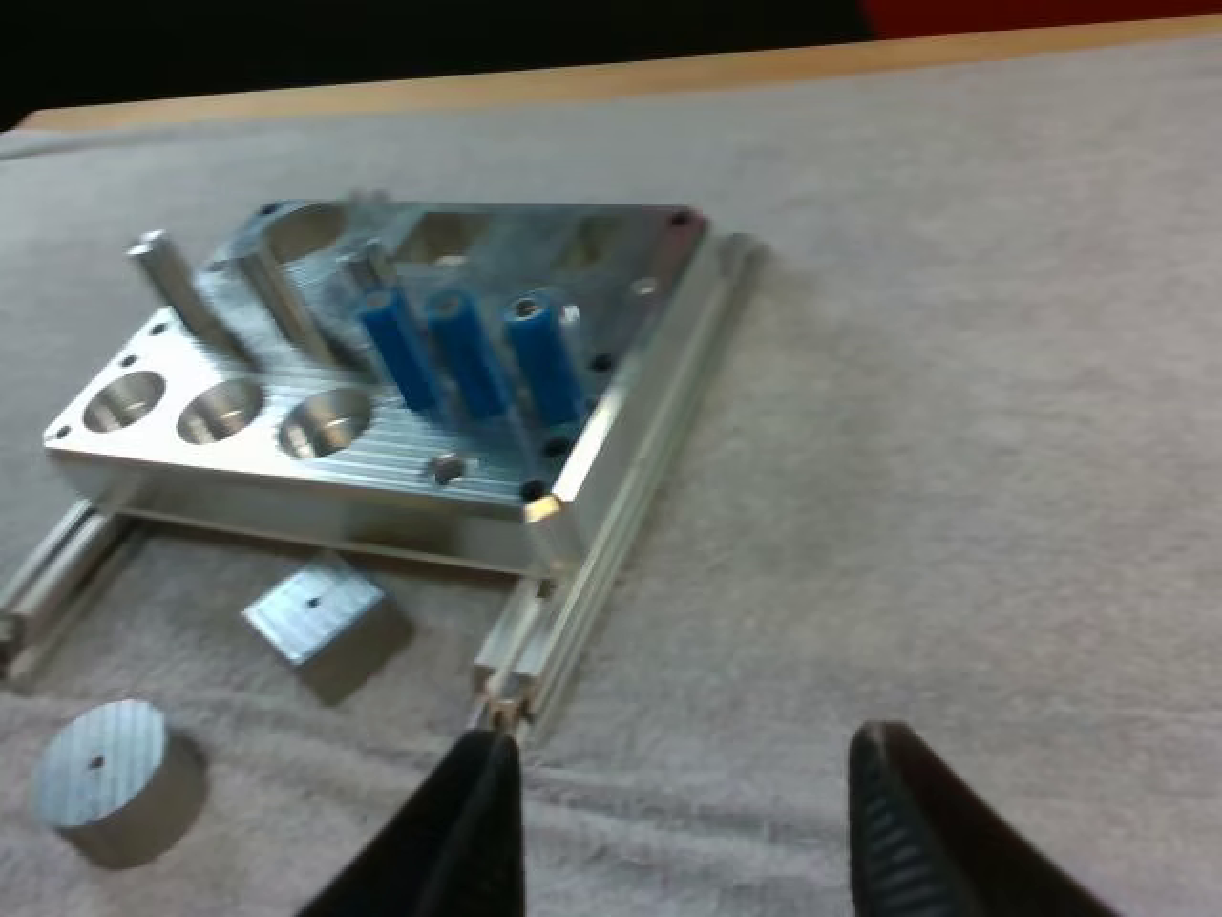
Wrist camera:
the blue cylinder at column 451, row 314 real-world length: 5 cm
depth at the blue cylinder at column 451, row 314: 39 cm
